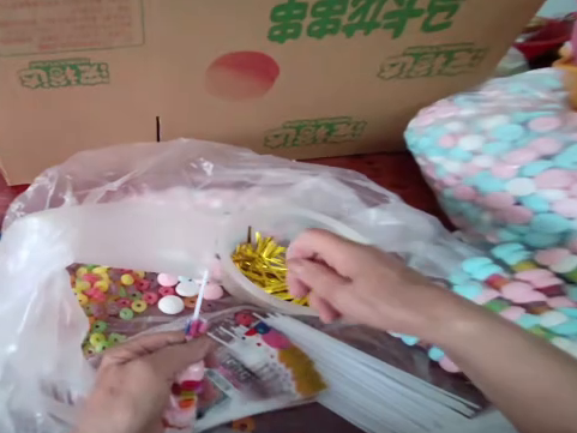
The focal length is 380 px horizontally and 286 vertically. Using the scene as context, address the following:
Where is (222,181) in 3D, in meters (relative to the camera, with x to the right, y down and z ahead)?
(-0.081, -0.058, 0.478)

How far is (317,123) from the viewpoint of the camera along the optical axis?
0.64 m

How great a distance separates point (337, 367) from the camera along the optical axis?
0.41 m

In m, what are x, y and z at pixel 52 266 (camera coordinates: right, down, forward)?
(-0.149, 0.045, 0.217)

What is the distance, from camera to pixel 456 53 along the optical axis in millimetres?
613

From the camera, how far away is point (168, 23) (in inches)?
15.61

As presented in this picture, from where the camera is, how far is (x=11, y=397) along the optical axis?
0.698ft

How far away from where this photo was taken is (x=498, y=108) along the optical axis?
0.61 m

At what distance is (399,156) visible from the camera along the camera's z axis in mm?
774

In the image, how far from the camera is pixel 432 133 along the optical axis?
602 mm

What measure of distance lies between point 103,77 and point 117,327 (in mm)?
387

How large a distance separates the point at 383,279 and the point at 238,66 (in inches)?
14.92

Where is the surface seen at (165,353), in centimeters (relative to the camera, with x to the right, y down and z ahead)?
(-8.0, 12.3, 25.2)

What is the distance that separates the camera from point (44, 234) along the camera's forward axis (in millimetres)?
233

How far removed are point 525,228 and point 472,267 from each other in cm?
8.1

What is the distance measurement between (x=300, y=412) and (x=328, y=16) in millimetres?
545
